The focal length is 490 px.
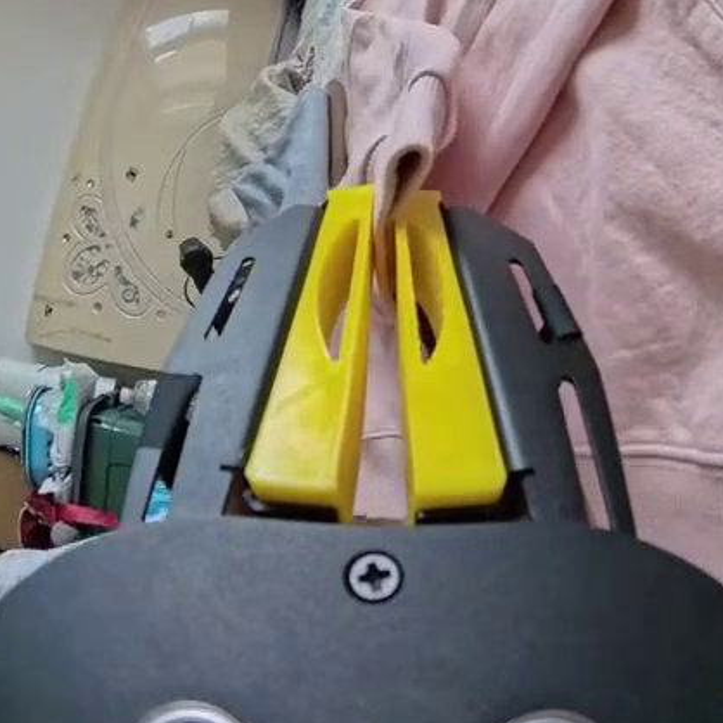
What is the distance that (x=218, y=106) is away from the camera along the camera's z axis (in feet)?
6.865

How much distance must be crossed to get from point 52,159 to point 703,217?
257.4 centimetres

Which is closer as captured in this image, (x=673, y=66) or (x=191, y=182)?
(x=673, y=66)

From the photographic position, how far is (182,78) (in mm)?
2062

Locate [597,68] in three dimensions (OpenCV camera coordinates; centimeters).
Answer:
(18.3, -21.1, 29.7)

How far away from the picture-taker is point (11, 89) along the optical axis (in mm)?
1874

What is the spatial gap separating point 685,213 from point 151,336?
7.030 feet

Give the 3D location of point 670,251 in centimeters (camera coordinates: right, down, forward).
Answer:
(19.0, -5.6, 26.1)

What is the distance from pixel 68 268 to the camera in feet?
6.559

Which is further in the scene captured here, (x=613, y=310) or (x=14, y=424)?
(x=14, y=424)

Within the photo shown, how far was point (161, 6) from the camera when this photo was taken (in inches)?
79.88

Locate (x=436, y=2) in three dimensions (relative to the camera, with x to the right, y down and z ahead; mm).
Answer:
(104, -483, 540)

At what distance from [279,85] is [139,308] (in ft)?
3.787

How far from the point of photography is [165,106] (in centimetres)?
205.1

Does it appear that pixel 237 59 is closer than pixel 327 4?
No

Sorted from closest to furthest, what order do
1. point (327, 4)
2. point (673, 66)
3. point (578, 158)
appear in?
point (673, 66) < point (578, 158) < point (327, 4)

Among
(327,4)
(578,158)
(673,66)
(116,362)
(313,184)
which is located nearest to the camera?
(673,66)

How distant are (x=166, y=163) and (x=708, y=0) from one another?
2289mm

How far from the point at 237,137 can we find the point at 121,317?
3.168 feet

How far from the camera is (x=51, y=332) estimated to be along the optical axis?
78.68 inches

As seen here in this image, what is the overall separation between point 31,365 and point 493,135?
2253 millimetres

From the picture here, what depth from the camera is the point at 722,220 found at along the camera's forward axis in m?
0.223

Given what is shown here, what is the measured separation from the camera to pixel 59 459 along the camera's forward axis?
160.2 centimetres
